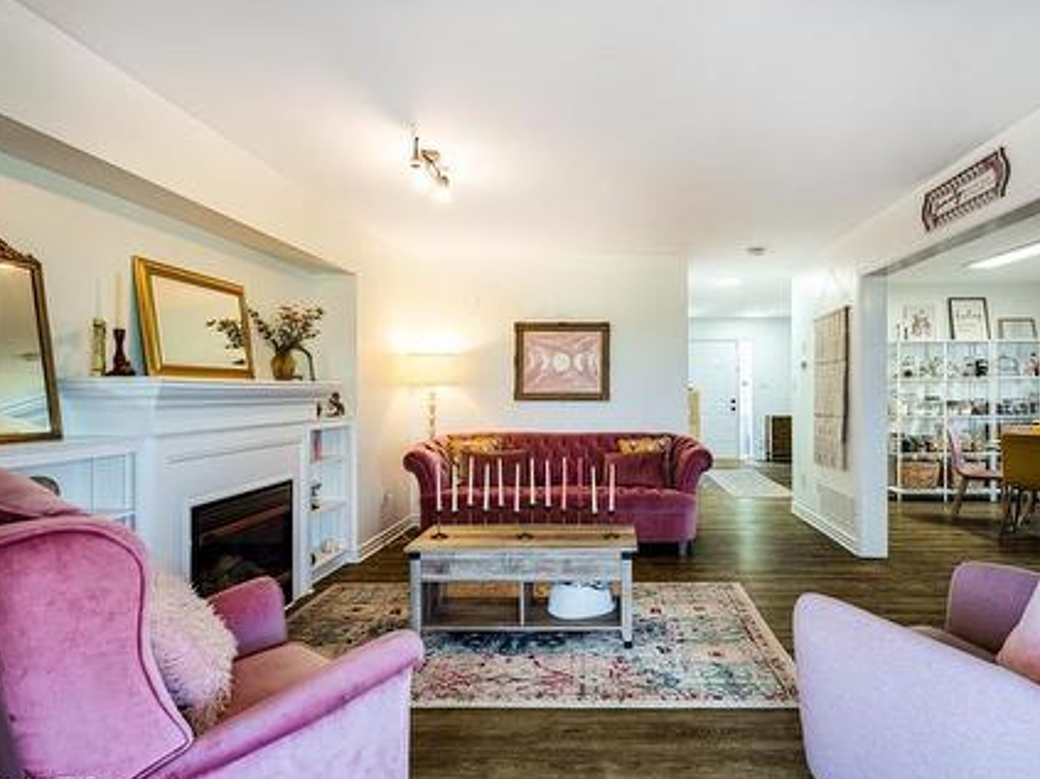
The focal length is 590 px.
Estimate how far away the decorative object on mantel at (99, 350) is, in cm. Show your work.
Edge pixels: (99, 317), (98, 375)
Actual size ≈ 25.7 cm
Apparent size = sqrt((99 - 98)^2 + (375 - 317)^2) = 58 px
Depth = focal length * actual size / apparent size = 590 * 25.7 / 58 = 261.4 cm
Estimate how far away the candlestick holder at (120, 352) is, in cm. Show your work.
Edge pixels: (122, 327), (121, 376)
Actual size ≈ 21.6 cm
Apparent size = sqrt((122 - 121)^2 + (376 - 327)^2) = 49 px
Depth = focal length * actual size / apparent size = 590 * 21.6 / 49 = 260.1 cm
